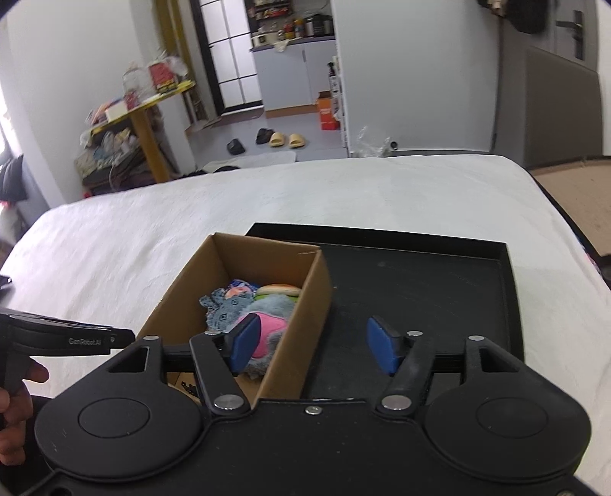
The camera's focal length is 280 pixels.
Give me the depth of the spot at pixel x=85, y=180.
(A) 118.9cm (B) 30.3cm (C) 47.8cm (D) 75.4cm
(A) 118.9cm
Roughly how far is the spot at pixel x=85, y=180 from the spot at pixel x=341, y=136 in the actual scene?
(A) 97.4cm (B) 57.9cm (C) 275.0cm (D) 163.7cm
(D) 163.7cm
What's the camera's distance to the spot at pixel x=247, y=240?
(A) 32.8cm (B) 55.4cm
(A) 32.8cm
Between the spot at pixel x=452, y=53 and the spot at pixel x=162, y=324, what's the distance?
(A) 164.3cm (B) 260.9cm (C) 103.5cm
(A) 164.3cm
